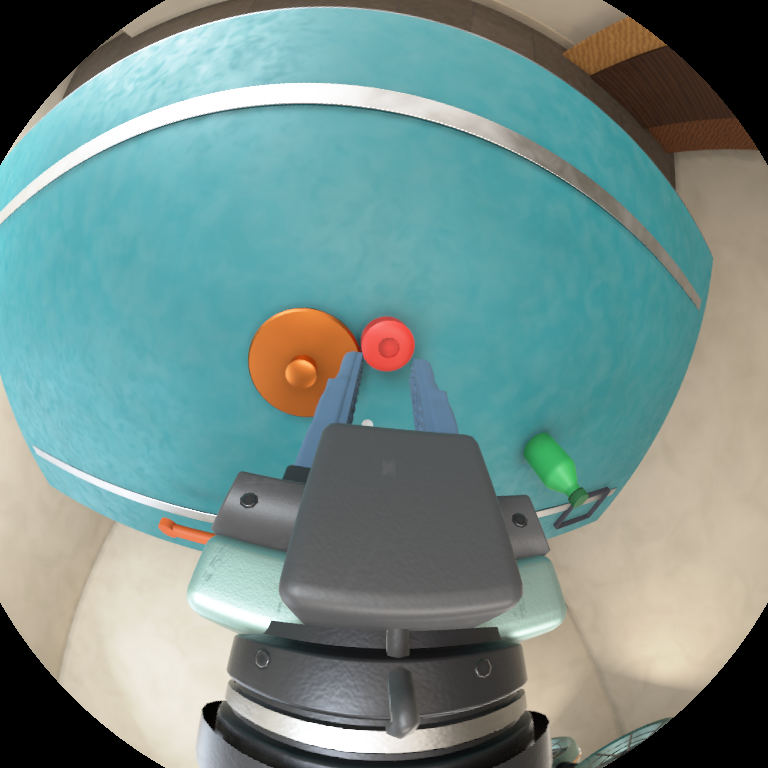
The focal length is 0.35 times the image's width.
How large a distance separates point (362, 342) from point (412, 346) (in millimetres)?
56

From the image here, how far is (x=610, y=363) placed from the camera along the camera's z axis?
38.3cm

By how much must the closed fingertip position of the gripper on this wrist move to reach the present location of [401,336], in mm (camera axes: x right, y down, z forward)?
(17, -41, 119)

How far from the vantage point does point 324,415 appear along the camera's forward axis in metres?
0.103

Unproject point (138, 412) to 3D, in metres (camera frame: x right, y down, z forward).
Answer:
(-0.406, 0.047, 0.306)

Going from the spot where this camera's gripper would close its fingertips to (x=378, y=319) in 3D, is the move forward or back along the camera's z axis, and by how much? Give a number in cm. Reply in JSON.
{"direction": "forward", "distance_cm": 12.6}

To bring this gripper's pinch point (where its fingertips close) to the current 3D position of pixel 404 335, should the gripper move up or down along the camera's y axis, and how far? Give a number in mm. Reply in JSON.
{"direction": "up", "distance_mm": 42}

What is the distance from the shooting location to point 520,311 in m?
0.317

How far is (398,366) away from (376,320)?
0.058 m

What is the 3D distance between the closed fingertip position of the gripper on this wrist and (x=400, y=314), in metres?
0.152

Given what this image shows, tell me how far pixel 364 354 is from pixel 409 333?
0.055 m

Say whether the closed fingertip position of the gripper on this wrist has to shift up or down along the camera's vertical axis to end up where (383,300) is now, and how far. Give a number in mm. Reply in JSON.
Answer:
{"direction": "up", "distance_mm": 84}

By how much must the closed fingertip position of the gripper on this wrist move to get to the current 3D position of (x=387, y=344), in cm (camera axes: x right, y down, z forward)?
(0.2, -3.3, 12.6)

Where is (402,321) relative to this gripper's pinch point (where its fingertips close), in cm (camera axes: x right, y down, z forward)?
(2.0, -6.3, 13.8)

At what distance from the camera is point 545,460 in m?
0.378

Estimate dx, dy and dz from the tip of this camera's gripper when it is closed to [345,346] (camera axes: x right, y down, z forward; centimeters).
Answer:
(-4.6, -3.3, 13.5)

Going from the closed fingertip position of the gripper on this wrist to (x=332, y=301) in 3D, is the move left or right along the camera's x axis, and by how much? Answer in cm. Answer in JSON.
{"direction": "left", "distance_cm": 6.0}

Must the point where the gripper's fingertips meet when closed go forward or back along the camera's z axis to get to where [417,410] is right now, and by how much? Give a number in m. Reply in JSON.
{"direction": "back", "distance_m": 0.042}

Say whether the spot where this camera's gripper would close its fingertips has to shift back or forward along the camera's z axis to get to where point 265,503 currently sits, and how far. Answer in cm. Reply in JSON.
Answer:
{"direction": "back", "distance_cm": 11.4}

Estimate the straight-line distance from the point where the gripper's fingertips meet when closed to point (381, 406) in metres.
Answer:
0.191
